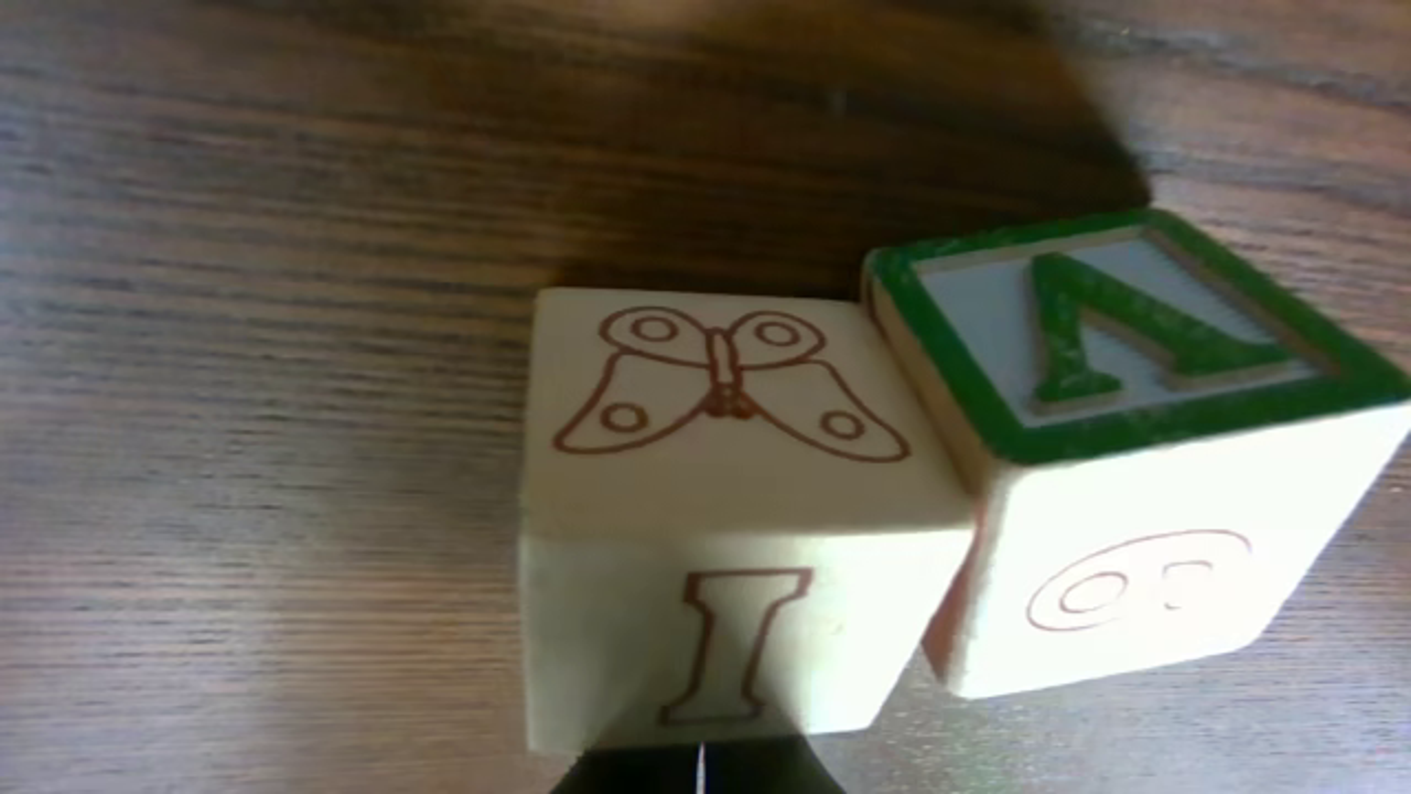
If you nudge a selection box from the green block at column 1114, row 340 to the pale block at column 746, row 526 on this image using arrow keys, do you press right or left?
[A] left
[B] right
Answer:
[A]
Which of the image's two halves, right or left, should you print if you want the green block at column 1114, row 340 in the print?
[A] left
[B] right
Answer:
[B]
